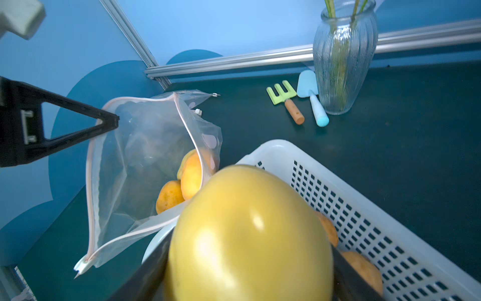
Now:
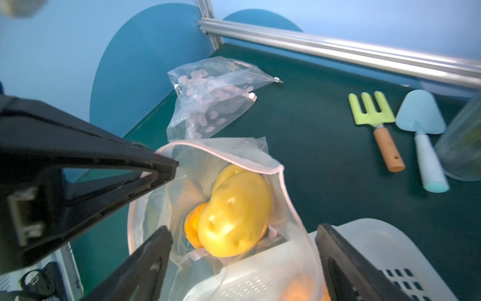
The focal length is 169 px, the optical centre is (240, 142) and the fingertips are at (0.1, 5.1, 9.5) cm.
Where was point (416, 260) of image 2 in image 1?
[297, 154]
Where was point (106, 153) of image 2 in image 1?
[69, 103]
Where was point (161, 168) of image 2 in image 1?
[106, 116]
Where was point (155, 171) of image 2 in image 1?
[102, 118]
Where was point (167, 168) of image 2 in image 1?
[111, 117]
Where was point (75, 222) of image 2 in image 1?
[53, 145]
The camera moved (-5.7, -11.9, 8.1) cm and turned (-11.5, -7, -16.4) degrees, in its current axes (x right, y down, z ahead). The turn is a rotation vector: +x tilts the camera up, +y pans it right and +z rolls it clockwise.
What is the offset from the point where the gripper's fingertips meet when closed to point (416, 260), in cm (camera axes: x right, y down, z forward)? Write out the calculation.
Same point in image 1: (297, 154)
Lens distortion: small
Without the rotation = (297, 154) rotated by (11.5, 7, 16.4) degrees = (319, 140)
Disparity in y = 140 − 260 = -120 px
Pixels from centre = 140 − 142 = -2 px
Depth = (focal length × move down − pixels from centre × move ahead) / disparity = (169 × (-11.9) − (-2) × 8.1) / (-120) = (-2011.1 − (-16.2)) / (-120) = -1994.9 / (-120) = 16.6 cm
Right of the camera ≈ 17.3 cm
Down from the camera ≈ 10.9 cm
Offset = (right, down, depth) − fingertips = (17.3, 10.9, 16.6) − (0.1, 5.1, 9.5) = (17.2, 5.8, 7.1) cm
Between the fingers? no
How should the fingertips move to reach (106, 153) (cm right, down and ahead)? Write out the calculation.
Same point in image 1: (69, 103)
Lens distortion: small
Without the rotation = (69, 103) rotated by (11.5, 7, 16.4) degrees = (115, 27)
Disparity in y = 27 − 153 = -126 px
Pixels from centre = 27 − 142 = -115 px
Depth = (focal length × move down − pixels from centre × move ahead) / disparity = (169 × (-11.9) − (-115) × 8.1) / (-126) = (-2011.1 − (-931.5)) / (-126) = -1079.6 / (-126) = 8.6 cm
Right of the camera = (x − centre x) × depth / focal length = (106 − 240) × 8.6 / 169 = -6.8 cm
Down from the camera = (y − centre y) × depth / focal length = (153 − 142) × 8.6 / 169 = 0.6 cm
Offset = (right, down, depth) − fingertips = (-6.8, 0.6, 8.6) − (0.1, 5.1, 9.5) = (-6.9, -4.5, -0.9) cm
Between the fingers? no
